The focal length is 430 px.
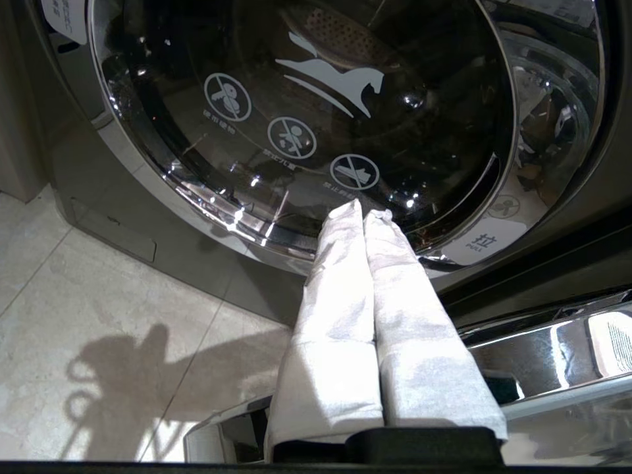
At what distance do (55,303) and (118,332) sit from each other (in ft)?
0.42

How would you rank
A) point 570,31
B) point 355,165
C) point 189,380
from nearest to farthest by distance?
point 570,31, point 355,165, point 189,380

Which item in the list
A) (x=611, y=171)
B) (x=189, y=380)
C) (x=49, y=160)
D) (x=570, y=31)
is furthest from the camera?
(x=189, y=380)

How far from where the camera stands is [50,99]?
0.56m

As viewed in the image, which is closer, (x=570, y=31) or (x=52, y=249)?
(x=570, y=31)

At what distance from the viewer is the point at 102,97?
1.553 ft

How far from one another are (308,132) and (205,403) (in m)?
0.62

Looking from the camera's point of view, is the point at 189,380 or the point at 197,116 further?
the point at 189,380

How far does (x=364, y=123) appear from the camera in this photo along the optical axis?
430 millimetres

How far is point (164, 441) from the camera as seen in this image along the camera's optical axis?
2.591ft

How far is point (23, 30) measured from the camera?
0.46 meters

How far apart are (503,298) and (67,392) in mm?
765

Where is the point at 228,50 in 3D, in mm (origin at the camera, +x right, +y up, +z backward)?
(-83, 177, -409)

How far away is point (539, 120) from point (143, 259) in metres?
0.76

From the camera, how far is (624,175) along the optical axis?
0.39 m

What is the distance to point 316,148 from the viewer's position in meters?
0.48

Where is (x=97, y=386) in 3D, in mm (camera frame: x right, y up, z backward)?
(-404, -275, -787)

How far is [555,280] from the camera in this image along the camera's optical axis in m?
0.58

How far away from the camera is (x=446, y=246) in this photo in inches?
20.18

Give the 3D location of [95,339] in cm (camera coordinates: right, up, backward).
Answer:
(-42.3, -19.6, -81.8)

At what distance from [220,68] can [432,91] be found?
0.21 meters

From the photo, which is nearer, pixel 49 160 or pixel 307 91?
pixel 307 91

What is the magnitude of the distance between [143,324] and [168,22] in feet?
2.06
